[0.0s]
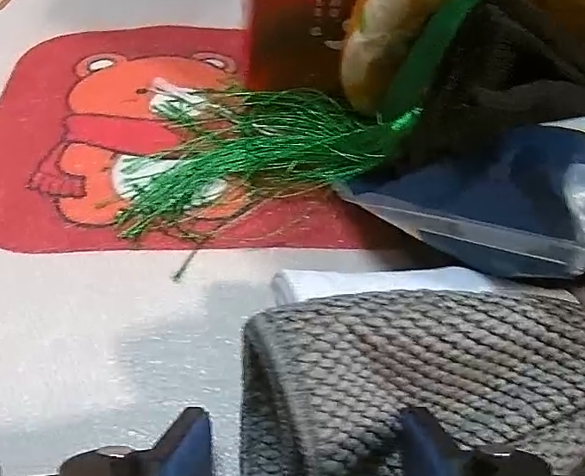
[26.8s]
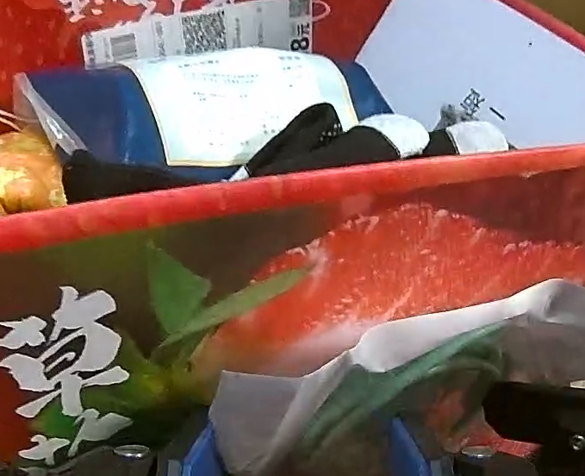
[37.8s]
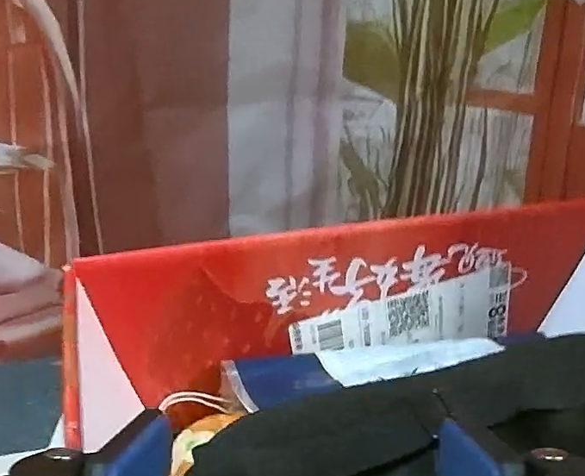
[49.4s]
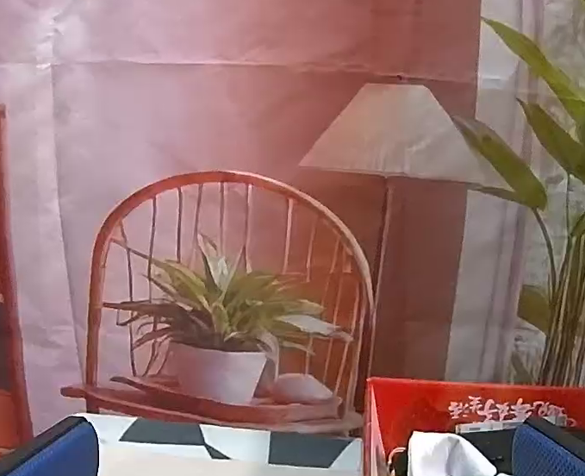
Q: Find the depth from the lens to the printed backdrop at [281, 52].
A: 31.9 inches
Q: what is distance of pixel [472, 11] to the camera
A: 30.4 inches
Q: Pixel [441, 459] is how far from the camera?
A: 21.5 inches
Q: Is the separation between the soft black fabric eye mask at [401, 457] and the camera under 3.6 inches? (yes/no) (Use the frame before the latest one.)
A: no
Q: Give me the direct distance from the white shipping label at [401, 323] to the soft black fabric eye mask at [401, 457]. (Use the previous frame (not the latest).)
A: 4.6 inches
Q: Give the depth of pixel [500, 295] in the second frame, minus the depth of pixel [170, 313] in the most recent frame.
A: -28.2 inches
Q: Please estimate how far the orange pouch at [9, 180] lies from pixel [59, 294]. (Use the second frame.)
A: 6.2 inches
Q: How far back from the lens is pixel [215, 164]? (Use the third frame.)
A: 20.1 inches
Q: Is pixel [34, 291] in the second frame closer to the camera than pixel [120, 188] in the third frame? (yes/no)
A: yes
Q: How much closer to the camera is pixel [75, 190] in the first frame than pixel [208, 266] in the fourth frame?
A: 25.5 inches
